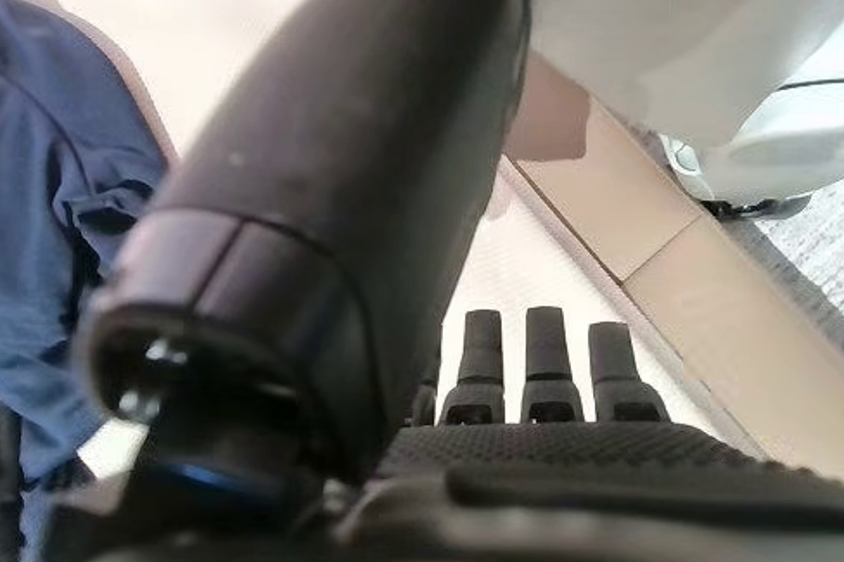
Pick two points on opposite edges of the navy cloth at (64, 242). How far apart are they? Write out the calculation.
Real size ≈ 24.3 cm
Edge pixels: (64, 23), (64, 464)
Size in the image = 464 − 23 = 441 px
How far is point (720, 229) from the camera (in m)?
0.353
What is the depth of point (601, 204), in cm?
37.2
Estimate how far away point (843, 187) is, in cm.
49.6
